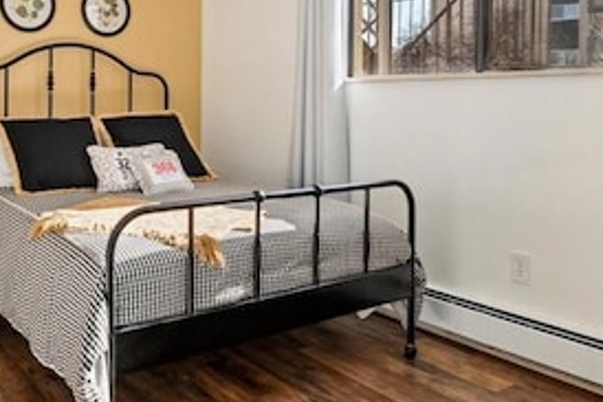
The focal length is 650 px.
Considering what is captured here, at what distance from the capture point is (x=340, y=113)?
138 inches

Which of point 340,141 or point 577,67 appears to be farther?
point 340,141

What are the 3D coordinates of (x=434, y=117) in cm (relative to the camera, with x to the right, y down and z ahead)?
(60, -41, 320)

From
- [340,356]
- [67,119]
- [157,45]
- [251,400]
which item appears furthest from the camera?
[157,45]

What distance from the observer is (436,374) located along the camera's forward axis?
2.78m

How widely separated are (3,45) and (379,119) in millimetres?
2201

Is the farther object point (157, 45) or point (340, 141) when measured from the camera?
point (157, 45)

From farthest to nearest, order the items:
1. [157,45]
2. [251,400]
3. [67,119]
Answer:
[157,45]
[67,119]
[251,400]

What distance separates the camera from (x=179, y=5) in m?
4.34

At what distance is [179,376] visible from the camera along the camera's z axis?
8.41 ft

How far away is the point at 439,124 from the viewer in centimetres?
319

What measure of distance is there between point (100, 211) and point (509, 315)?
1.74 meters

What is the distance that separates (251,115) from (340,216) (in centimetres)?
165

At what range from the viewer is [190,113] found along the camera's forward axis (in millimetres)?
4517

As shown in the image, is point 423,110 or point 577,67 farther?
point 423,110

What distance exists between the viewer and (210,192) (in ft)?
10.6

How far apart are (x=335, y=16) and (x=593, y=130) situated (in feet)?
4.47

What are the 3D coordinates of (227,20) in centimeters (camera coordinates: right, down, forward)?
(-50, -123, 428)

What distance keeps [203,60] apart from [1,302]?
8.21 ft

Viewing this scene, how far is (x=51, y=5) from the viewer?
368 centimetres

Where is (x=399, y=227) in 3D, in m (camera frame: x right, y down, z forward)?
(0.41, 0.10, 3.05)

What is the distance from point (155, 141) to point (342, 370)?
1.64 m

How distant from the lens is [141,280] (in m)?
2.00
